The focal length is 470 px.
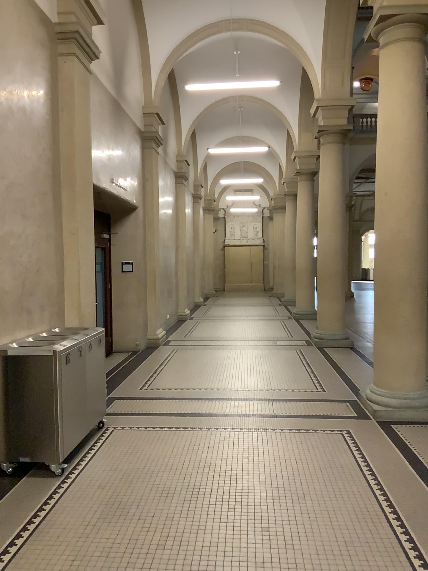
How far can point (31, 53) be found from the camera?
4.39m

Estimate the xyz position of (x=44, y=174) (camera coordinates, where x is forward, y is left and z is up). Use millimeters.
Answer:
(4867, 1729, 1080)

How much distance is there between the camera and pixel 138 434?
14.7 feet

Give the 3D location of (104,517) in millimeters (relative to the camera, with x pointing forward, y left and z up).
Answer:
(3074, 702, -1543)

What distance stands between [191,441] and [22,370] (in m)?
1.62

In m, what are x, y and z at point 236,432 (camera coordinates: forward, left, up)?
(4.52, -0.22, -1.46)

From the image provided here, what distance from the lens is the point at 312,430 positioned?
4.53 m

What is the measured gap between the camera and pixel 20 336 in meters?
4.24

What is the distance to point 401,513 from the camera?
307 centimetres

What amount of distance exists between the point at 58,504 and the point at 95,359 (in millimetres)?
1390

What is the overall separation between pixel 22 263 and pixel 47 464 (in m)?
1.74

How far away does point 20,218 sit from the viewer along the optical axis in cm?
424

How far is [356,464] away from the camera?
3.79 m

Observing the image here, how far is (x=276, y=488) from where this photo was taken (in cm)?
342

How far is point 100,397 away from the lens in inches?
178

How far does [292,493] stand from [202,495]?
631 mm
